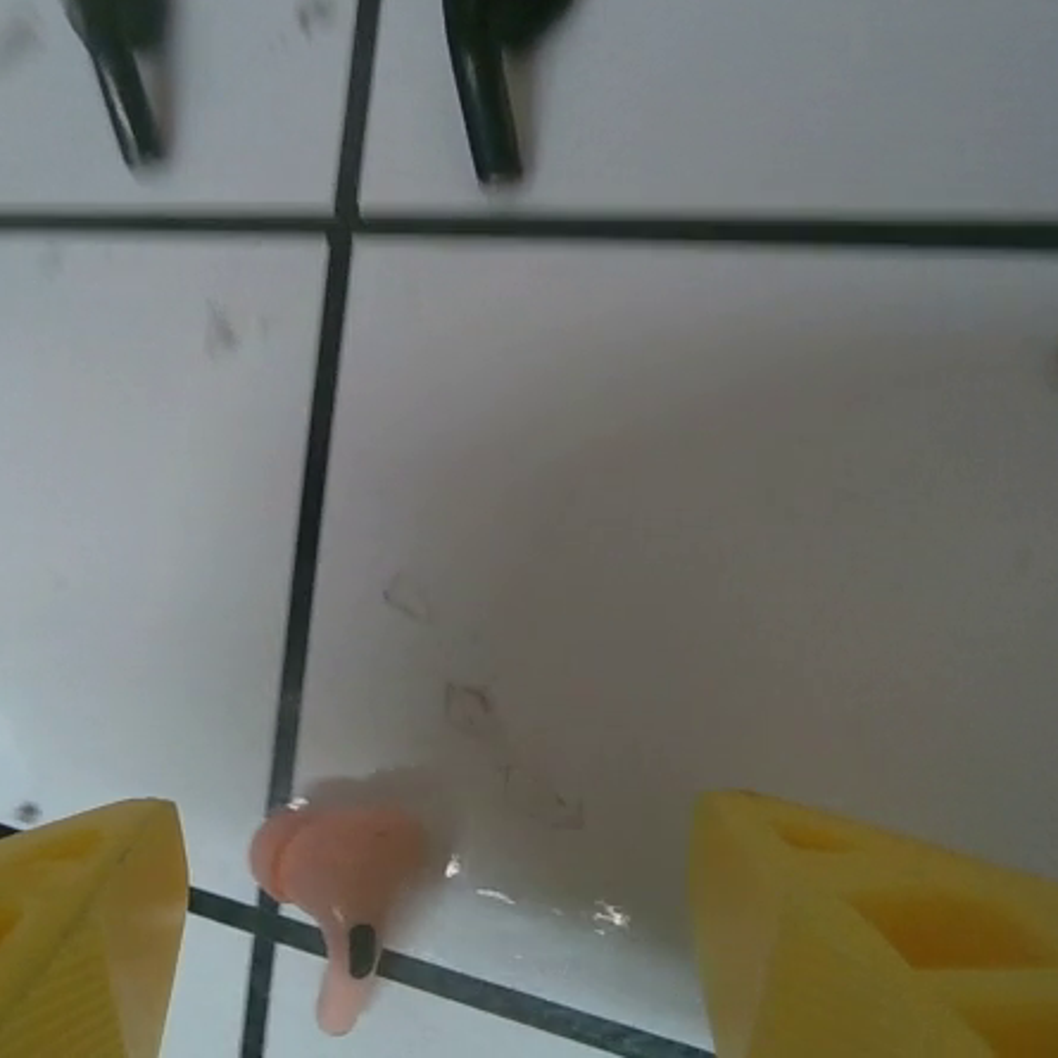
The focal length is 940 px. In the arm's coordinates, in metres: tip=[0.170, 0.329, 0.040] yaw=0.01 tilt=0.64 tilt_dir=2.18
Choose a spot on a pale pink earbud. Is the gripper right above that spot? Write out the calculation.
Pale pink earbud: pixel (338, 871)
Going straight down, the gripper lands at: (522, 774)
Gap right in the image ~ -0.025 m
Gap up in the image ~ -0.014 m
Image right, in the arm's axes = (cos(yaw), sin(yaw)) = (cos(0.01), sin(0.01)) = (1.000, 0.010)
Image up, in the arm's axes = (-sin(yaw), cos(yaw)) = (-0.010, 1.000)
Move = gap right * image right + gap up * image up = -0.025 * (1.000, 0.010) + (-0.014) * (-0.010, 1.000) = (-0.025, -0.014) m
Target = tip + move = (0.170, 0.329) + (-0.025, -0.014) = (0.145, 0.315) m
Length of the move = sqrt((-0.025)**2 + (-0.014)**2) = 0.029 m
Lined up (within 0.02 m)? 0.029 >= 0.02, so no
